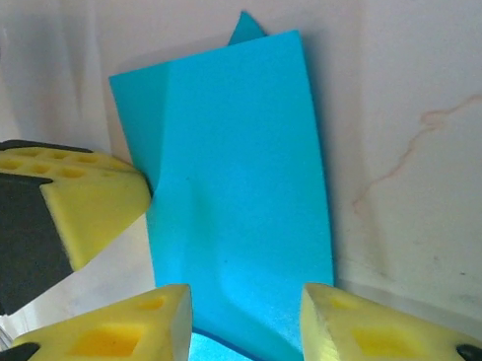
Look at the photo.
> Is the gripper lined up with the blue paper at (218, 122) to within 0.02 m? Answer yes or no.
no
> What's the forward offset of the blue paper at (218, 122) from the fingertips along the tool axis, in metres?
0.043
